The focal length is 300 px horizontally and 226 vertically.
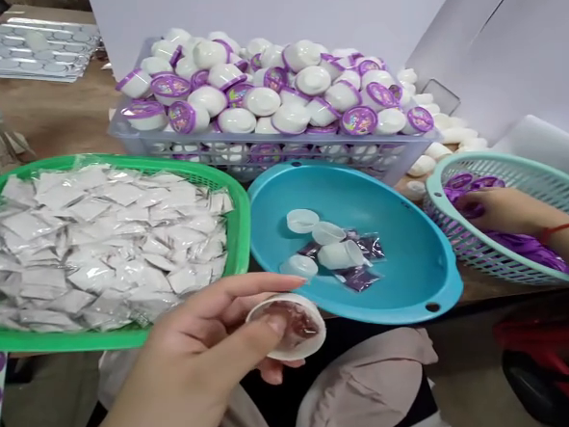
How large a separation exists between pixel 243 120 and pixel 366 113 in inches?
5.92

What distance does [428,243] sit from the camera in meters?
0.383

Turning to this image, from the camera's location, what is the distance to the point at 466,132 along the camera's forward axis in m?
0.667

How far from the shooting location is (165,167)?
369 millimetres

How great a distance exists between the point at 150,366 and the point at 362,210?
1.168 ft

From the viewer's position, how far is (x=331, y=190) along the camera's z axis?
43.7 centimetres

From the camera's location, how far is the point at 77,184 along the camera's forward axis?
33.0 centimetres

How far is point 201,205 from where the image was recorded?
1.196 feet

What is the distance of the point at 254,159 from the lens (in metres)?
0.413

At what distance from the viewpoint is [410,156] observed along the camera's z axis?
44.7 cm

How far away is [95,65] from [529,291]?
3.334 ft

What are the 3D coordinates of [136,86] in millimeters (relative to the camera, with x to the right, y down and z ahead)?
(-175, -198, 343)

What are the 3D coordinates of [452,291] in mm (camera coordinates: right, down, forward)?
(163, 101, 304)

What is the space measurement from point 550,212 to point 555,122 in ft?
1.407

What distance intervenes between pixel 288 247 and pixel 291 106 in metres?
0.234

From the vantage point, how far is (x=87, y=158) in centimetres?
34.7

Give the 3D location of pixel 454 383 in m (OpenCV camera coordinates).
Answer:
(0.581, 0.769, 1.075)
